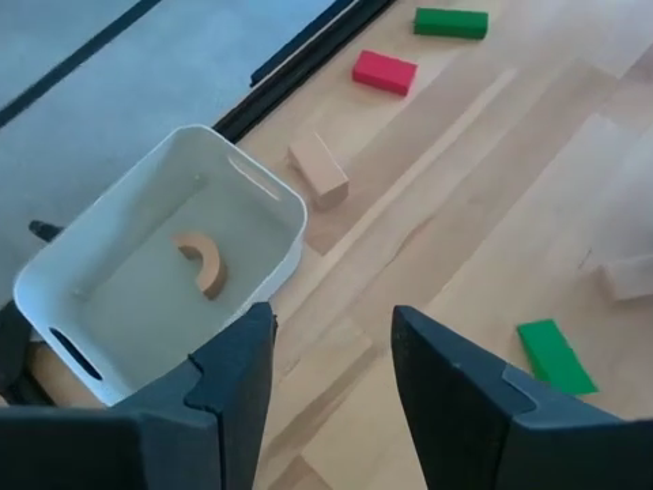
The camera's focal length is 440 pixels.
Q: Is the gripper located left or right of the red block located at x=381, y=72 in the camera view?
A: left
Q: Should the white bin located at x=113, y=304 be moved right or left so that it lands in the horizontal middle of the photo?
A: right
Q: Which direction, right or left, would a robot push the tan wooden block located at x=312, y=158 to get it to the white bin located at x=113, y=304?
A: left
